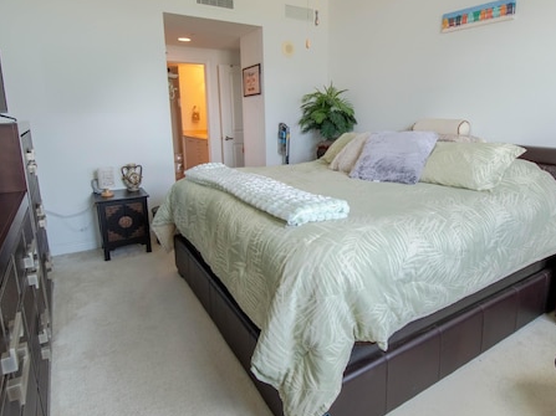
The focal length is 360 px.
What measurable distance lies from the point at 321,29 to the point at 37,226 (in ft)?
12.5

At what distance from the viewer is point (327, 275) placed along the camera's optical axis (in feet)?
4.17

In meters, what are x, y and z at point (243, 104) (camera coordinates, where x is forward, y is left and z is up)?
(5.04, 0.48, 1.46)

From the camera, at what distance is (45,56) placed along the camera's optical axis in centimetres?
319

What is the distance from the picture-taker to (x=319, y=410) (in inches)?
50.0

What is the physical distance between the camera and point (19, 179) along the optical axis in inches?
75.4

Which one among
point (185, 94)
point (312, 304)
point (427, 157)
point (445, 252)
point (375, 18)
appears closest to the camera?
point (312, 304)

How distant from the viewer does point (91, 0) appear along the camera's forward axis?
3.24 metres

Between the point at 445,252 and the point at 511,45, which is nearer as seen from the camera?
the point at 445,252

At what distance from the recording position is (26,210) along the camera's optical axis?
1.72 m

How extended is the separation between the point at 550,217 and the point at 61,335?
10.0 ft

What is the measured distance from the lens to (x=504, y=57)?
2729mm

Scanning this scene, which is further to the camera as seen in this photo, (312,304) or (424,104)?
(424,104)

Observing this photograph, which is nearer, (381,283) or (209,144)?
(381,283)

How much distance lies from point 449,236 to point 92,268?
2.91 meters

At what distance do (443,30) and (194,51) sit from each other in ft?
11.5

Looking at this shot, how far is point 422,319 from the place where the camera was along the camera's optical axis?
5.48 feet

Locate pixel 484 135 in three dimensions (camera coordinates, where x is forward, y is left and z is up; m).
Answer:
(2.95, -1.76, 0.62)

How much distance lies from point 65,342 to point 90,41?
259 centimetres

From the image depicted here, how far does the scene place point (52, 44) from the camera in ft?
10.5

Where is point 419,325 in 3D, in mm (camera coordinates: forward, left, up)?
(1665, -658, -542)

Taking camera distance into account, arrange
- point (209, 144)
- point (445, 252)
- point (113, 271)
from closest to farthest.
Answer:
point (445, 252) < point (113, 271) < point (209, 144)

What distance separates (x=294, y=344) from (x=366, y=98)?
3457mm
